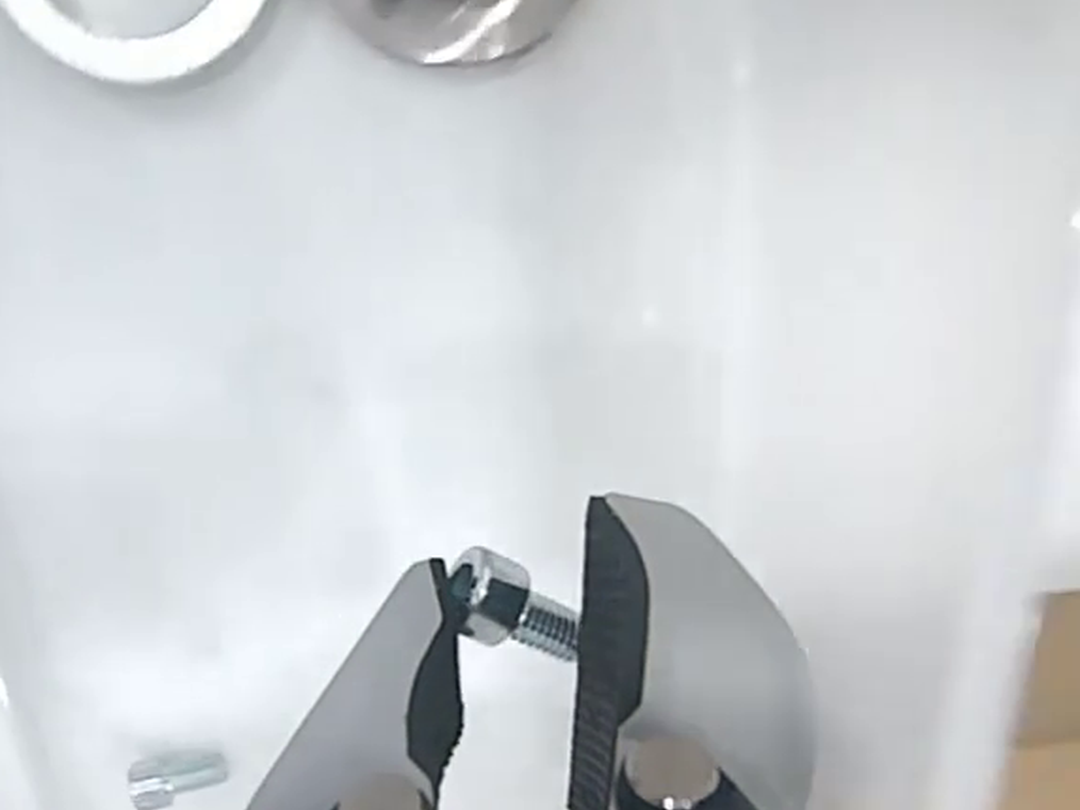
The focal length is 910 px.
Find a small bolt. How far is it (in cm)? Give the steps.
Pixel: (168, 773)
Opposite edges: (129, 791), (226, 758)
Size in pixels = √((226 − 129)² + (791 − 758)²) = 102 px
Actual size ≈ 2.6 cm
Distance from the camera = focal length × actual size / size in pixels = 910 × 2.6 / 102 = 23.2 cm
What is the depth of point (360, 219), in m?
0.18
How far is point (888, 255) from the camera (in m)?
0.20
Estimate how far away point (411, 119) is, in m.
0.17
